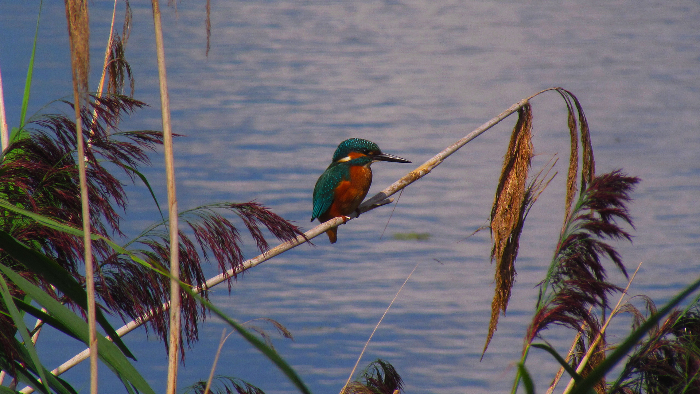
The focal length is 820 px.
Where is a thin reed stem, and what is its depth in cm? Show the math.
Pixel: (307, 235)
Opposite edges: (24, 389), (524, 101)
Size in pixels = √((524 - 24)² + (389 - 101)²) = 577 px
Real size ≈ 53.9 cm
Distance = focal length · real size / size in pixels = 820 · 53.9 / 577 = 76.6 cm
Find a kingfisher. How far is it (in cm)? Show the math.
Pixel: (347, 180)
Opposite edges: (319, 221), (372, 142)
Size in pixels = √((372 - 319)² + (221 - 142)²) = 95 px
Real size ≈ 11.4 cm
Distance = focal length · real size / size in pixels = 820 · 11.4 / 95 = 98.4 cm
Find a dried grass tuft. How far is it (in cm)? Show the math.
Pixel: (509, 212)
Opposite edges: (483, 351), (525, 105)
Size in pixels = √((525 - 483)² + (351 - 105)²) = 250 px
Real size ≈ 23.0 cm
Distance = focal length · real size / size in pixels = 820 · 23.0 / 250 = 75.4 cm
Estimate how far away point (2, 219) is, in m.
0.72
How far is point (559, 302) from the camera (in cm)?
64.6
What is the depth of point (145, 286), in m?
0.69
